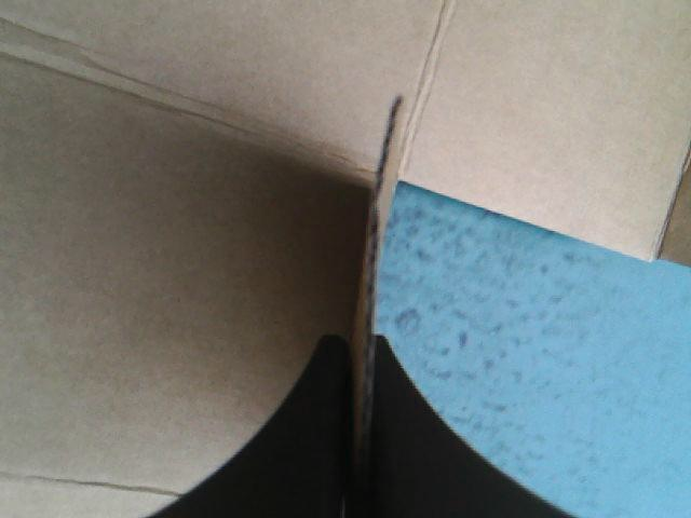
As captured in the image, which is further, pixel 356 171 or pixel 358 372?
pixel 356 171

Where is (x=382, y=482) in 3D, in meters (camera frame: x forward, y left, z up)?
(0.067, -0.005, -0.031)

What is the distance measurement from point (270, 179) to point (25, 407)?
9.4 cm

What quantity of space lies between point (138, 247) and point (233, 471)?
9.6 cm

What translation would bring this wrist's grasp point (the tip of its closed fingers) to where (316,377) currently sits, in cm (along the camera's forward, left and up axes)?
(-2.5, 0.6, 0.6)

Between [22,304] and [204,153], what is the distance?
2.51 inches

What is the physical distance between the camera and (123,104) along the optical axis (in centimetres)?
14.4

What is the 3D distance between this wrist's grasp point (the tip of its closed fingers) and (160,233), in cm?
6.9

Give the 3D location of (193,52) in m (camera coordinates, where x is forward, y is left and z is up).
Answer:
(0.147, 0.041, 0.050)

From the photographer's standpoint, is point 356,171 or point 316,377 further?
point 356,171

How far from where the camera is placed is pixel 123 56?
0.466 ft

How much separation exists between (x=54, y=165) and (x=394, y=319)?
4.45 inches

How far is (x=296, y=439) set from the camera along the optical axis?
7.8 cm

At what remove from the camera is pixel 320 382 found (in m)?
0.096

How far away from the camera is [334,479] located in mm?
71

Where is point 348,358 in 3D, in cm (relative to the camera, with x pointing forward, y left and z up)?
(10.6, -0.1, -2.5)

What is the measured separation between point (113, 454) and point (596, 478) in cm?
19.3

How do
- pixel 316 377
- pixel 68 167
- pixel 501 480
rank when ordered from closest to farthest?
pixel 501 480, pixel 316 377, pixel 68 167

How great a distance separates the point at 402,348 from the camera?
0.613ft

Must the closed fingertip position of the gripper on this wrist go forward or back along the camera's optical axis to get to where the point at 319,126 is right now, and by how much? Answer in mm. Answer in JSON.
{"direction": "forward", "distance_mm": 38}

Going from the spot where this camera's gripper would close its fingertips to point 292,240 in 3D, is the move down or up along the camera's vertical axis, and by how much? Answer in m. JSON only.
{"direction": "up", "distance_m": 0.030}

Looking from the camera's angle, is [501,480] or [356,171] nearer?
[501,480]

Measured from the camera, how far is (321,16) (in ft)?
0.512

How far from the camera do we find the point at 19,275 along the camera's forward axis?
144mm

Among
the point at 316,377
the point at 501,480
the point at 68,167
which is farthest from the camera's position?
the point at 68,167

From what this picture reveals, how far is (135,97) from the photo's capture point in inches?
5.69

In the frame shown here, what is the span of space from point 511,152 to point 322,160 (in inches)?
2.62
